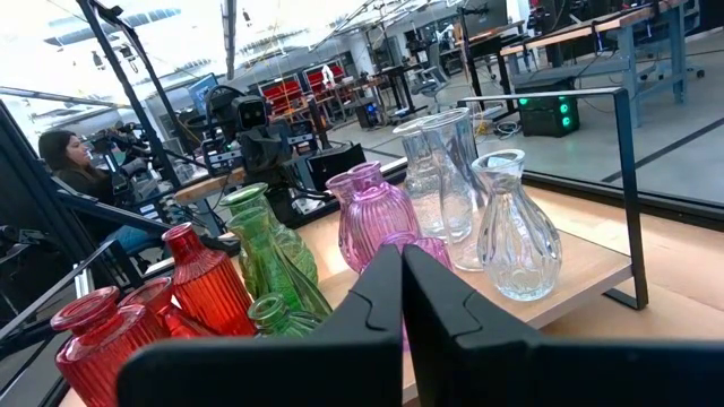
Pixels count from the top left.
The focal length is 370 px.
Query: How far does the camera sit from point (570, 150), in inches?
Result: 108.2 inches
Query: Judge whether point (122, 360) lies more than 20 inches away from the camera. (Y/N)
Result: N
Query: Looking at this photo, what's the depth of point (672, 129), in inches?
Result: 98.5 inches
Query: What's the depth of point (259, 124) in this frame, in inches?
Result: 24.2 inches
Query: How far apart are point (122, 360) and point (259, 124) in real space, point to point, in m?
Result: 0.450 metres
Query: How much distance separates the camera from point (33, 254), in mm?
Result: 774 millimetres
